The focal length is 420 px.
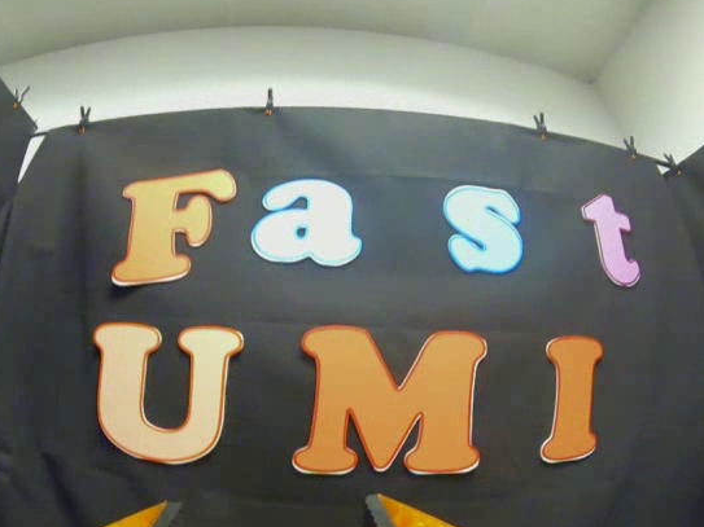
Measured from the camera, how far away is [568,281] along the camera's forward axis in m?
0.754

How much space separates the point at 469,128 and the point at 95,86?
1.637 m

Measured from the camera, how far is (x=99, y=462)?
1.812 feet

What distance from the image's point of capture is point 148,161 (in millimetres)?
863

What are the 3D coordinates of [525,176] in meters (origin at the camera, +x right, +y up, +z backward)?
(0.412, 0.236, -0.880)

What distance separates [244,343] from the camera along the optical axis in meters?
0.666

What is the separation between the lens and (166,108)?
3.365ft

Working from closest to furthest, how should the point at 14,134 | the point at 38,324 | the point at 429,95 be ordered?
1. the point at 38,324
2. the point at 14,134
3. the point at 429,95

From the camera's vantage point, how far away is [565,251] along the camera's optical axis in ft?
2.576

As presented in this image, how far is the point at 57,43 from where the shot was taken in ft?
5.302

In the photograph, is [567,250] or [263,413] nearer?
[263,413]

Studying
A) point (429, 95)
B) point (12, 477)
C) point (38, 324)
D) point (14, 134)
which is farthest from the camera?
point (429, 95)

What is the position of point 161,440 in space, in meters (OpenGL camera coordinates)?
(-0.318, -0.345, -0.584)

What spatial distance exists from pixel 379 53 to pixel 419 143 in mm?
1145

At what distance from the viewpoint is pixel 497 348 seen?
0.685m

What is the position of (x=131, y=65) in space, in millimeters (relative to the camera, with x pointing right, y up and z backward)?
(-966, 1138, -1548)

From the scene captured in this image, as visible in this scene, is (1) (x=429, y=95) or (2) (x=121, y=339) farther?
(1) (x=429, y=95)

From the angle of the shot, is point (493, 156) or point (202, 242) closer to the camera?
point (202, 242)

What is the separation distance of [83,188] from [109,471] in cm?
73.3

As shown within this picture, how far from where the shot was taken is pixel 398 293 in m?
0.722

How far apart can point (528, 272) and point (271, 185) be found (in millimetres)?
552

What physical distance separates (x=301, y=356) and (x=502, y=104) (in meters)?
1.635

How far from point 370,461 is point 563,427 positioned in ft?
1.216
